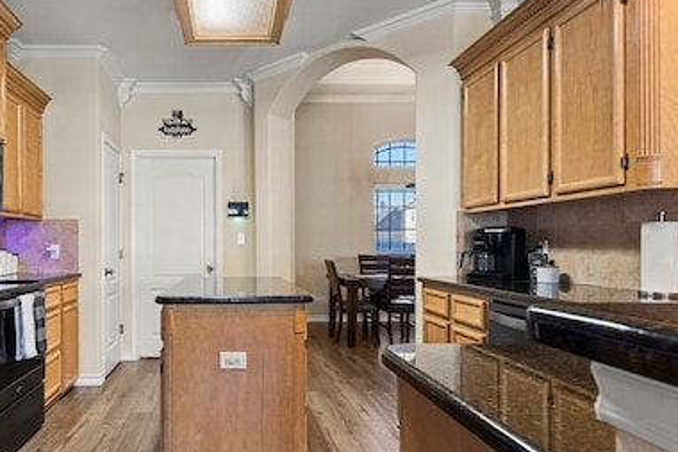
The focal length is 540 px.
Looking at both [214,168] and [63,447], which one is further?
[214,168]

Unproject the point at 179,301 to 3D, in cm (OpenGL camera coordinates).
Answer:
(-67, -31, -216)

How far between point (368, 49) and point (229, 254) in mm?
2357

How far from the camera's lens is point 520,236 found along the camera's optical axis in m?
3.29

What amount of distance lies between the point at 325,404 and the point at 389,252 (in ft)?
13.0

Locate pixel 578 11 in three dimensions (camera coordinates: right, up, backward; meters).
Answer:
(1.03, 0.94, -2.56)

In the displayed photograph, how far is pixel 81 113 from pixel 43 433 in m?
2.49

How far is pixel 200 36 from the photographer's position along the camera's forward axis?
301 cm

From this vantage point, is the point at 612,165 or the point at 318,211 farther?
the point at 318,211

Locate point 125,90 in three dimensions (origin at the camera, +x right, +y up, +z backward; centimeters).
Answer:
(-209, 132, -503)

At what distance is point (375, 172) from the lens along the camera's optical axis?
7.50 metres

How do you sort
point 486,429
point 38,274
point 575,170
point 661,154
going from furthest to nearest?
1. point 38,274
2. point 575,170
3. point 661,154
4. point 486,429

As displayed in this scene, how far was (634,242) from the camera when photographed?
2655 mm

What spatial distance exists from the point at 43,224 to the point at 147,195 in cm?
118

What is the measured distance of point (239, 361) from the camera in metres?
2.24

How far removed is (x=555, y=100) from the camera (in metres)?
2.75

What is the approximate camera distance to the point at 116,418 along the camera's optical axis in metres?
3.34

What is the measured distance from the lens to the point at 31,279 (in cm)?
330

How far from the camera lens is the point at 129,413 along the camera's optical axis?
136 inches

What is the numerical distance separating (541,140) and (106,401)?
3318 mm

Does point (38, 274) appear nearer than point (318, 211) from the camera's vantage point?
Yes

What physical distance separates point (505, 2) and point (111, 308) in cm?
389

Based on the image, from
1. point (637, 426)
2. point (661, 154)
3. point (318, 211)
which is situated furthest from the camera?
point (318, 211)
